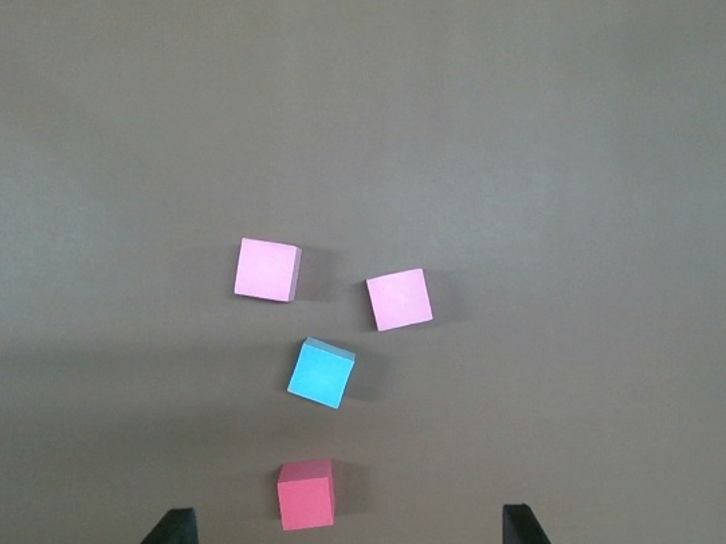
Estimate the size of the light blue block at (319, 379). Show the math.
Physical size ≈ 6.4 cm
Endpoints: (312, 399), (331, 346)
Apparent size = √((331 − 312)² + (399 − 346)²) = 56 px
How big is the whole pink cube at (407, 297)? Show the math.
Physical size ≈ 6.2 cm
Endpoints: (372, 305), (427, 293)
Apparent size = √((427 − 372)² + (305 − 293)²) = 56 px
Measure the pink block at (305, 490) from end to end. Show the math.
Physical size ≈ 7.7 cm
Endpoints: (303, 461), (309, 526)
Apparent size = √((309 − 303)² + (526 − 461)²) = 65 px
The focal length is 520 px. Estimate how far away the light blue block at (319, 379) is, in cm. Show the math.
Distance from the camera = focal length × physical size / apparent size = 520 × 6.4 / 56 = 59.4 cm
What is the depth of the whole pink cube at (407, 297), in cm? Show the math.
Distance from the camera = focal length × physical size / apparent size = 520 × 6.2 / 56 = 57.6 cm
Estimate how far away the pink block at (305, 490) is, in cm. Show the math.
Distance from the camera = focal length × physical size / apparent size = 520 × 7.7 / 65 = 61.6 cm
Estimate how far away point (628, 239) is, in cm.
63.3
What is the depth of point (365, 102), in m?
0.61
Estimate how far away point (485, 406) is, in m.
0.65
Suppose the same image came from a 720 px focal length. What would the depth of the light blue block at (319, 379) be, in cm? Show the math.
Distance from the camera = focal length × physical size / apparent size = 720 × 6.4 / 56 = 82.3 cm
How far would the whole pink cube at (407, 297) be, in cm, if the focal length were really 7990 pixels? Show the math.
Distance from the camera = focal length × physical size / apparent size = 7990 × 6.2 / 56 = 884.6 cm
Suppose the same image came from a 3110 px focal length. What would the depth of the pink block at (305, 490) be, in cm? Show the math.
Distance from the camera = focal length × physical size / apparent size = 3110 × 7.7 / 65 = 368.4 cm
